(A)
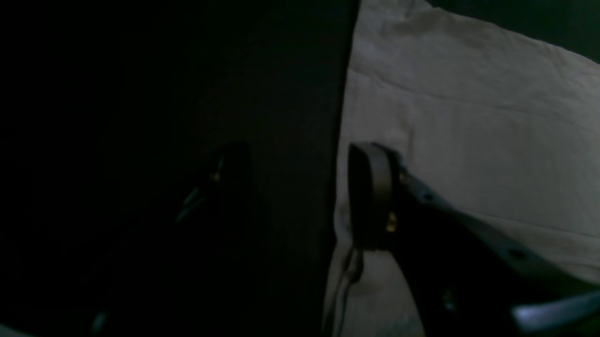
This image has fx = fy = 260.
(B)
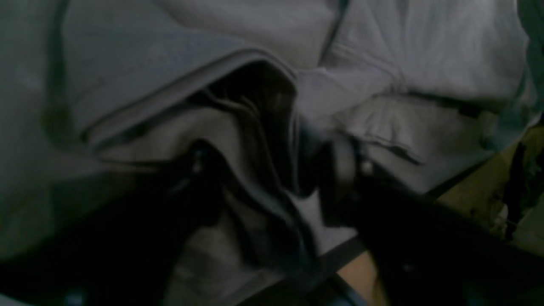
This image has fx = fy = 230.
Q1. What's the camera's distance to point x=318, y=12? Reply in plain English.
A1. The z-distance from the camera to point x=318, y=12 is 11.6cm.

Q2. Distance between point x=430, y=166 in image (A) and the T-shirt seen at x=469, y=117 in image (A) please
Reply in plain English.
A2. From point x=430, y=166 in image (A) to the T-shirt seen at x=469, y=117 in image (A) it is 6.2cm.

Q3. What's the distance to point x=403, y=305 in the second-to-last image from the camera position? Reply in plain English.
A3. The camera sees point x=403, y=305 in the second-to-last image at a depth of 20.7cm.

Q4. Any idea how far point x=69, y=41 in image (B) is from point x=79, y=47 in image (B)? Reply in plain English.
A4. The 3D distance between point x=69, y=41 in image (B) and point x=79, y=47 in image (B) comes to 0.3cm.

